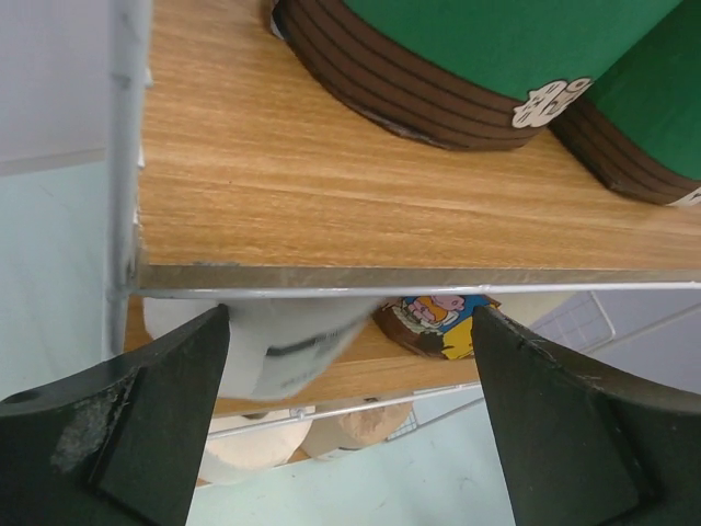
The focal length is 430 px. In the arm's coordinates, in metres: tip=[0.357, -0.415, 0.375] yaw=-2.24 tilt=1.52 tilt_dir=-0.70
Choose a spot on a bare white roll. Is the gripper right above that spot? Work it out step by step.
Bare white roll: at (232, 459)
Going straight down, the gripper lands at: (348, 317)
Offset right in the picture ≈ 0.015 m, after correcting for the viewing angle (in raw pixels, the point is left of the landing spot)
Offset up in the picture ≈ 0.003 m
Picture right, in the arm's axes = (cos(yaw), sin(yaw)) = (cos(-2.24), sin(-2.24)) = (-0.620, -0.784)
Picture up, in the arm's axes = (-sin(yaw), cos(yaw)) = (0.784, -0.620)
Move = offset right × picture right + offset up × picture up = 0.015 × (-0.620, -0.784) + 0.003 × (0.784, -0.620) = (-0.007, -0.014) m
New position = tip + move = (0.357, -0.415) + (-0.007, -0.014) = (0.350, -0.429) m
Distance to move = √((-0.007)² + (-0.014)²) = 0.016 m
Lined up (within 0.02 m)? 0.016 < 0.02, so yes
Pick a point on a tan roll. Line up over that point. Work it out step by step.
Tan roll: at (334, 437)
Going straight down, the gripper lands at: (348, 317)
Offset right in the picture ≈ 0.108 m, after correcting for the viewing angle (in raw pixels, the point is left of the landing spot)
Offset up in the picture ≈ 0.033 m, after correcting for the viewing angle (in raw pixels, the point is below the landing spot)
Picture right, in the arm's axes = (cos(yaw), sin(yaw)) = (cos(-2.24), sin(-2.24)) = (-0.620, -0.784)
Picture up, in the arm's axes = (-sin(yaw), cos(yaw)) = (0.784, -0.620)
Move = offset right × picture right + offset up × picture up = 0.108 × (-0.620, -0.784) + 0.033 × (0.784, -0.620) = (-0.041, -0.105) m
New position = tip + move = (0.357, -0.415) + (-0.041, -0.105) = (0.316, -0.520) m
Distance to move = √((-0.041)² + (-0.105)²) = 0.113 m
Lined up to begin with (within 0.02 m)? 0.113 ≥ 0.02, so no
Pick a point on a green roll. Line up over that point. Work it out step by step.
Green roll: at (633, 128)
Going straight down, the gripper lands at: (348, 317)
Offset right in the picture ≈ 0.082 m
Offset up in the picture ≈ 0.061 m
Picture right, in the arm's axes = (cos(yaw), sin(yaw)) = (cos(-2.24), sin(-2.24)) = (-0.620, -0.784)
Picture up, in the arm's axes = (-sin(yaw), cos(yaw)) = (0.784, -0.620)
Move = offset right × picture right + offset up × picture up = 0.082 × (-0.620, -0.784) + 0.061 × (0.784, -0.620) = (-0.003, -0.102) m
New position = tip + move = (0.357, -0.415) + (-0.003, -0.102) = (0.354, -0.517) m
Distance to move = √((-0.003)² + (-0.102)²) = 0.102 m
Lined up to begin with (within 0.02 m)? 0.102 ≥ 0.02, so no
